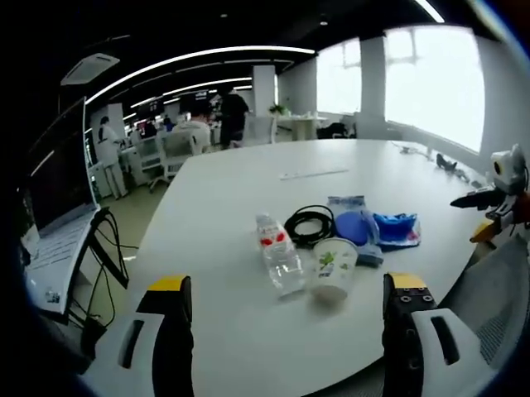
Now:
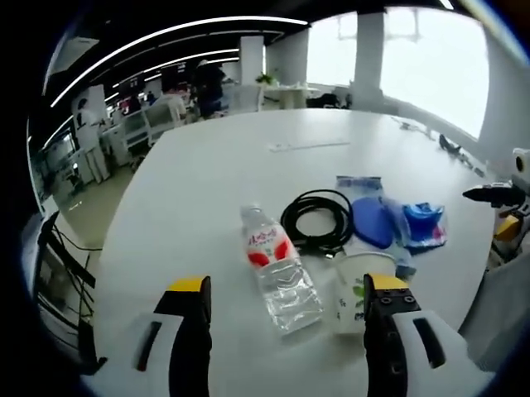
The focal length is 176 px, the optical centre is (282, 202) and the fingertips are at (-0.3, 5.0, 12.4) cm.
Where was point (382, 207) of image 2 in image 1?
[362, 217]
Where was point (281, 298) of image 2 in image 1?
[280, 271]
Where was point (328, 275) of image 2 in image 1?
[312, 261]
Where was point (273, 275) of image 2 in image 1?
[276, 257]
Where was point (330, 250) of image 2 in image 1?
[315, 243]
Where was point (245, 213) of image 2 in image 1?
[259, 220]
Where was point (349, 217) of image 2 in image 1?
[333, 224]
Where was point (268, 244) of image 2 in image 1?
[273, 234]
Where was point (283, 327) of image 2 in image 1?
[281, 290]
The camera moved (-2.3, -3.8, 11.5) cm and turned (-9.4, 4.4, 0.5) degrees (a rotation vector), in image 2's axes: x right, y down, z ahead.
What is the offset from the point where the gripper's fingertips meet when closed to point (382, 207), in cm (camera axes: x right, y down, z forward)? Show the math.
Same point in image 1: (362, 217)
Lens distortion: too large to triangulate
Depth by eye ≈ 28.9 cm
Right of the camera ≈ 18.5 cm
Down from the camera ≈ 0.8 cm
Offset = (right, down, depth) − fingertips = (18.5, 0.8, 28.9) − (-0.3, 5.0, 12.4) = (18.8, -4.2, 16.5) cm
Between the fingers? no
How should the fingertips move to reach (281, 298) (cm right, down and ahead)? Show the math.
Same point in image 1: (280, 271)
Lens distortion: too large to triangulate
Depth by eye ≈ 15.0 cm
Right of the camera ≈ -0.1 cm
Down from the camera ≈ 9.2 cm
Offset = (right, down, depth) − fingertips = (-0.1, 9.2, 15.0) − (-0.3, 5.0, 12.4) = (0.2, 4.2, 2.6) cm
Between the fingers? no
